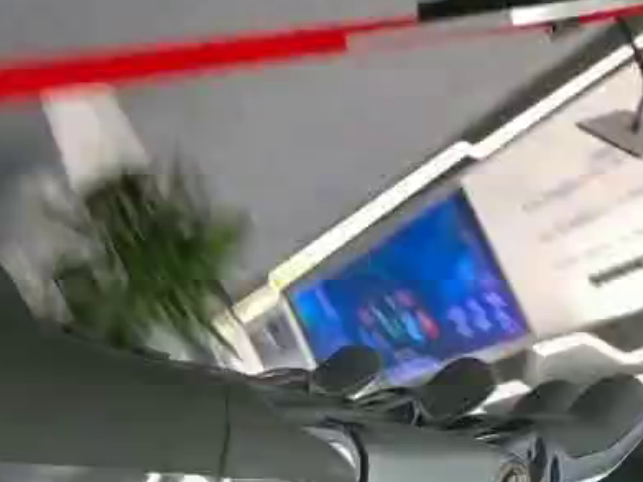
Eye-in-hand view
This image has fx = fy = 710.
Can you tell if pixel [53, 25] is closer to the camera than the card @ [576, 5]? No
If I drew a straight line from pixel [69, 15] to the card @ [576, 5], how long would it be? About 2.02 metres
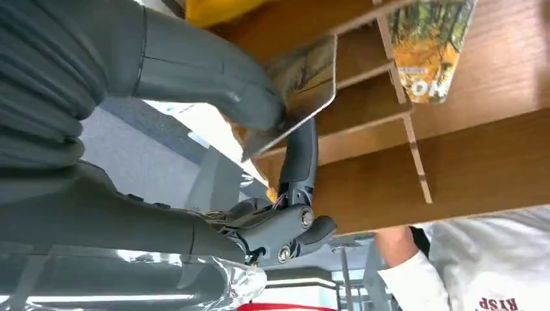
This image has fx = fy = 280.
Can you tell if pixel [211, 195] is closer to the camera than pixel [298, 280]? Yes
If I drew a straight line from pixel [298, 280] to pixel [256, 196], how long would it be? About 3.30 metres
